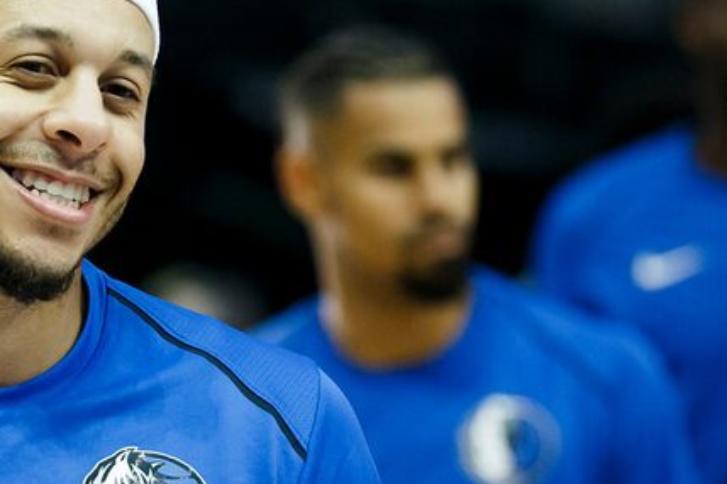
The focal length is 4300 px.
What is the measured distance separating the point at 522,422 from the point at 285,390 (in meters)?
3.00

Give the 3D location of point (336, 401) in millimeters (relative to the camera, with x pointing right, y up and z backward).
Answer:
(-36, -215, -5758)

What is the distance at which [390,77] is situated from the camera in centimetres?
943

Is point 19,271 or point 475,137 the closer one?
point 19,271

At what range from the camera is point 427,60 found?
9.63m

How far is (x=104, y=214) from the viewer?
561 cm

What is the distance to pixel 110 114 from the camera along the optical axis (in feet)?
18.4

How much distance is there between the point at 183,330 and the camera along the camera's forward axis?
591 cm

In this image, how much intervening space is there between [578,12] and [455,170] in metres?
13.0

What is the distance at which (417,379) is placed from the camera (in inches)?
354

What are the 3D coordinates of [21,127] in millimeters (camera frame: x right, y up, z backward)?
(-435, 145, -5449)

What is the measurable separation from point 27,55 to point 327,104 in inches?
163

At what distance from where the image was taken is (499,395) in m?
8.81

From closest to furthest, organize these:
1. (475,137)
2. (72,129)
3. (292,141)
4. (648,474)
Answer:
(72,129) < (648,474) < (292,141) < (475,137)

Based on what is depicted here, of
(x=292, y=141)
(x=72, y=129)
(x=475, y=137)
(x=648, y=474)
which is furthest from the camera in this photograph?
(x=475, y=137)

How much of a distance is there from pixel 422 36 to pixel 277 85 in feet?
2.65

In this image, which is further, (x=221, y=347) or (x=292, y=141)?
(x=292, y=141)

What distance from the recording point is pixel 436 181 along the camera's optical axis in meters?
9.07

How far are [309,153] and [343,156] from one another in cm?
33

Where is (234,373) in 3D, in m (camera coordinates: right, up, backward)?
(-0.17, -0.18, -5.75)

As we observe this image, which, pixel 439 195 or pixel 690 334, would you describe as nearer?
pixel 439 195

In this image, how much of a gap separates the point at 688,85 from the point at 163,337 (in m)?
9.31

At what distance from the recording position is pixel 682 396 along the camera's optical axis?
10635mm
